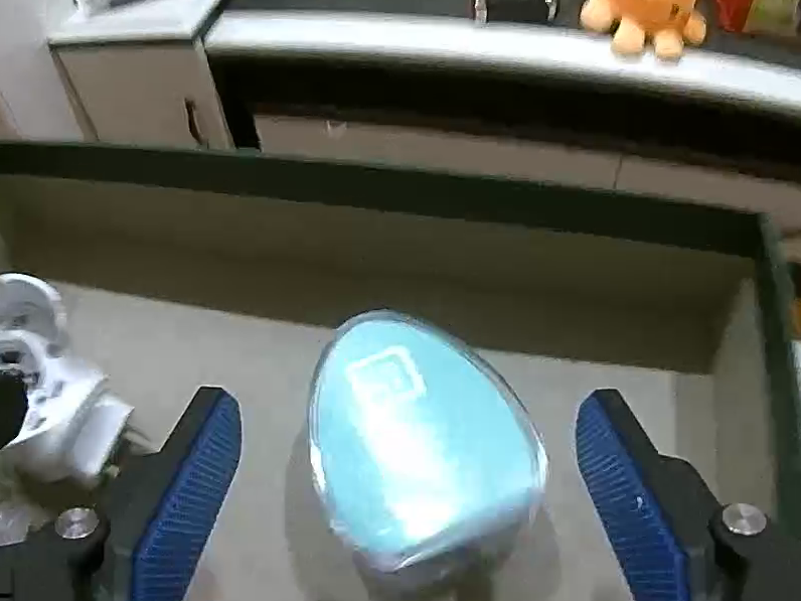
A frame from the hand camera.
Swinging the camera left or right: which one points it more at the dark-rimmed box at (770, 249)?
(A) right (B) left

(A)

For the longest reach from an image edge to the dark-rimmed box at (770, 249), should the arm enter from the right or left edge?
(A) left (B) right

(A)

